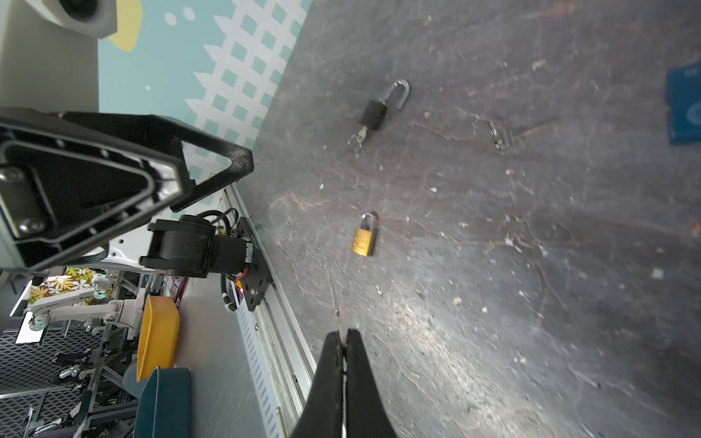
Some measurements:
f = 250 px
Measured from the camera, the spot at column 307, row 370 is 0.288 meters away.
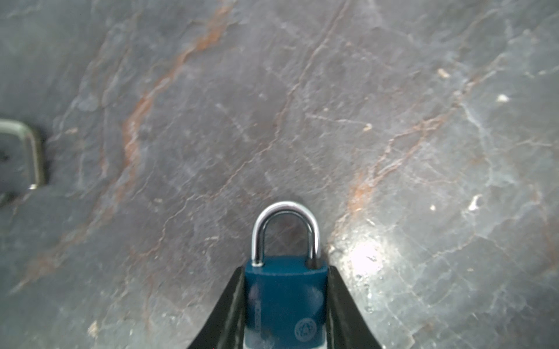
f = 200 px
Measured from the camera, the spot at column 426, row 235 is 0.096 meters away.
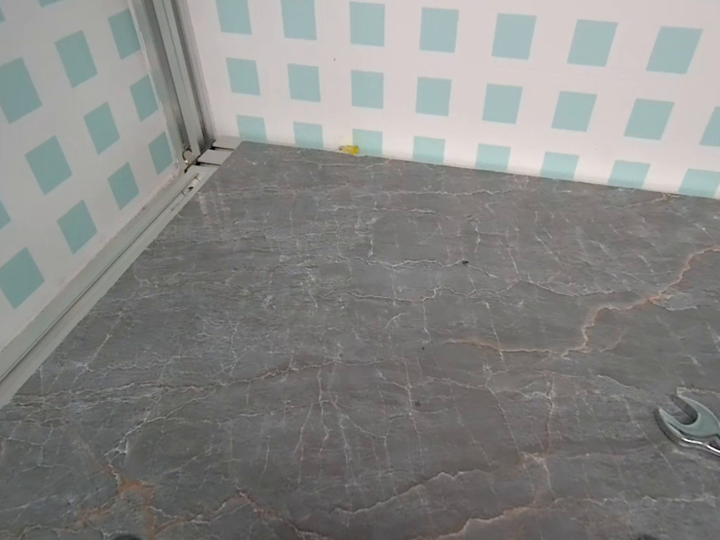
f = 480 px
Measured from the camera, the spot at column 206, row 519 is 0.199 meters away.
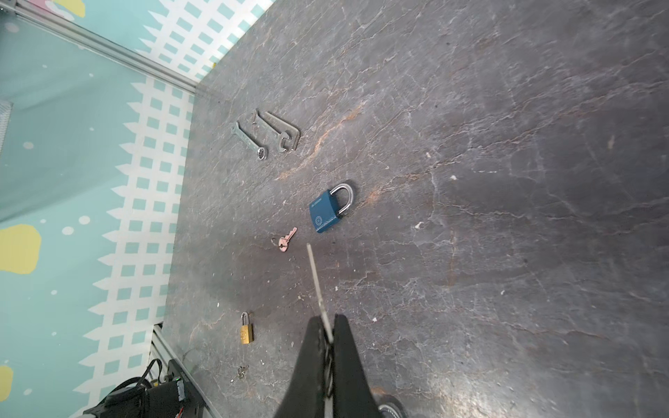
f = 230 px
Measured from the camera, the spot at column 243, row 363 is 0.364 meters away.
